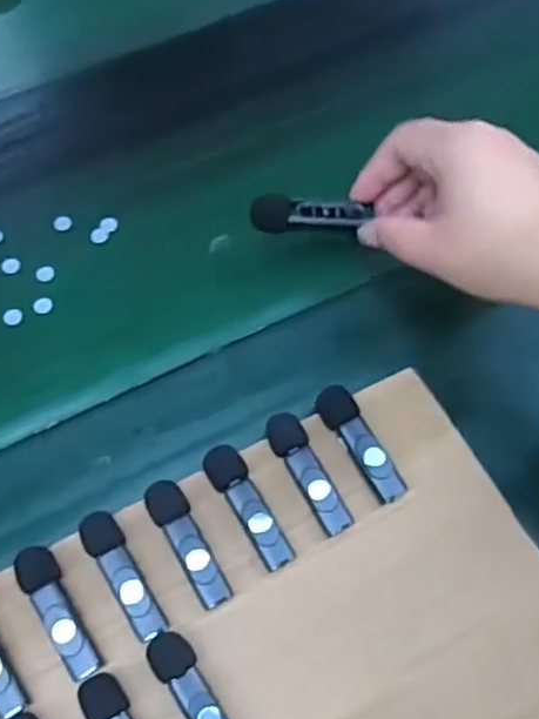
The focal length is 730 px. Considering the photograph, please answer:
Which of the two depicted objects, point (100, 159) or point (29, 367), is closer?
point (29, 367)

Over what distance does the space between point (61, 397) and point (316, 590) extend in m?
0.172

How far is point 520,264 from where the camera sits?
321 millimetres

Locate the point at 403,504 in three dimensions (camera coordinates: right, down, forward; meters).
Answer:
(0.067, 0.074, 0.365)

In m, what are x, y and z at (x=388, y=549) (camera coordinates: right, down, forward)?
(0.058, 0.094, 0.356)

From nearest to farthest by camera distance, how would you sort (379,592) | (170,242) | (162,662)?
(162,662) < (379,592) < (170,242)

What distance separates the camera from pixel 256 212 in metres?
0.401

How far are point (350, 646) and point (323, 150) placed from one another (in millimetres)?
317

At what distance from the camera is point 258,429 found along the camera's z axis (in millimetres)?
376

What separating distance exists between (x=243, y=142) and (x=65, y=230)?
0.132 m

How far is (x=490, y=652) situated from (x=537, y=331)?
167 millimetres

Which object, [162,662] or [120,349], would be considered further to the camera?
[120,349]

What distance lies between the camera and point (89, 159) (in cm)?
48.3

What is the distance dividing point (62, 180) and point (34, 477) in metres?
0.202

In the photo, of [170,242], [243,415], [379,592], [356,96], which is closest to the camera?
[379,592]

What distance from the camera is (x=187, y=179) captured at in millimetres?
477

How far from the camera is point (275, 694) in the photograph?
325mm

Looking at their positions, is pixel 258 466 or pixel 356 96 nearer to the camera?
pixel 258 466

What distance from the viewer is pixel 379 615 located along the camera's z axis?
34.4 cm

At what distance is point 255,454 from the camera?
0.368 metres

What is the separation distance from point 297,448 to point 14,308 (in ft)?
0.607

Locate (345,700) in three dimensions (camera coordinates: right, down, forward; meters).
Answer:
(0.035, 0.159, 0.327)

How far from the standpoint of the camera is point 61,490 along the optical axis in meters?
0.364
